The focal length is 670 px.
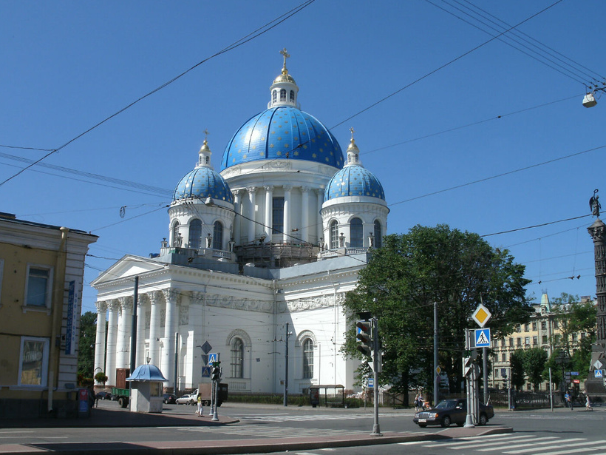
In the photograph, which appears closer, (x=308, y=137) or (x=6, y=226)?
(x=6, y=226)

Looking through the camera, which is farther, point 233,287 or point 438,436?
point 233,287

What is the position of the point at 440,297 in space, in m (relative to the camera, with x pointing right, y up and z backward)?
(9.27, -4.75, -45.73)

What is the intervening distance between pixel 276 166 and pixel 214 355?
40.6m

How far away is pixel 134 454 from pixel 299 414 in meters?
22.8

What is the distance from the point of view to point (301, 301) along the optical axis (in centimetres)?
6154

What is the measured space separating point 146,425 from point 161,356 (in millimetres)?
32594

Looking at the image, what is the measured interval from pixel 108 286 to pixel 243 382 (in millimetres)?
16344

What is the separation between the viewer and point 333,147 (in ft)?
241

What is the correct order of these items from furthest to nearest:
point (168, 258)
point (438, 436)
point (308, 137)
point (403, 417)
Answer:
point (308, 137), point (168, 258), point (403, 417), point (438, 436)

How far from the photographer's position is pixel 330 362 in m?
57.5

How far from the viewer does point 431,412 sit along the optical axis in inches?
1022

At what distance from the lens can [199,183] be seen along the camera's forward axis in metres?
64.6

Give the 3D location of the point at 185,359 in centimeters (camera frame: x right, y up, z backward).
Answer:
(-984, -1104, -5634)

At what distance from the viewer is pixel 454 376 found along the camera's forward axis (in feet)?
152

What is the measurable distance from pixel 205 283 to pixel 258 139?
60.9ft

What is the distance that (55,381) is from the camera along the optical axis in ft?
93.0

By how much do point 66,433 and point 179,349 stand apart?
3641 centimetres

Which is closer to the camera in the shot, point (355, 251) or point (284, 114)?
point (355, 251)

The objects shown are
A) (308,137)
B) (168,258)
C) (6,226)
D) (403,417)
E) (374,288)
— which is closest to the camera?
(6,226)

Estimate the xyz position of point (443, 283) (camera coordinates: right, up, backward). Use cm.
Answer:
(952, -381, -4594)

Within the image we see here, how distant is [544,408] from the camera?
50283mm

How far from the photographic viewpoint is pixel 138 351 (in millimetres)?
61563
